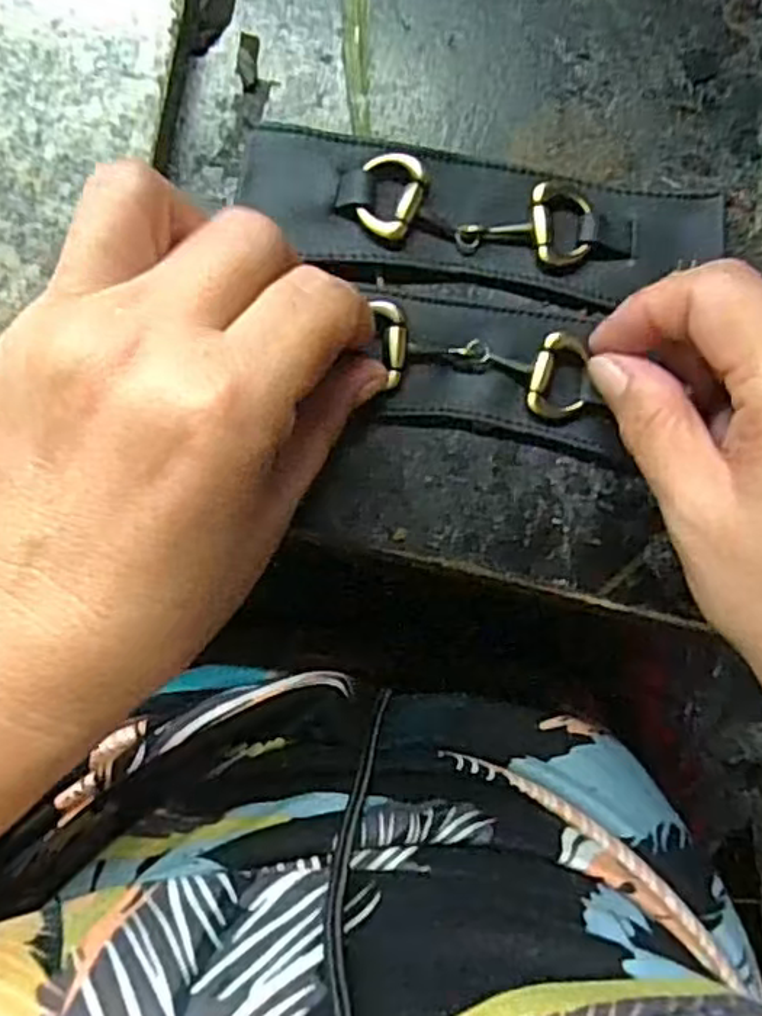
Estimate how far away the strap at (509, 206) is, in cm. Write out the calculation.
Opposite edges: (238, 181), (717, 257)
True size ≈ 14.6 cm
Size in the image = sqrt((717 - 238)^2 + (257 - 181)^2) = 485 px
Focal length ≈ 840 px
Depth = focal length * true size / size in the image = 840 * 14.6 / 485 = 25.3 cm
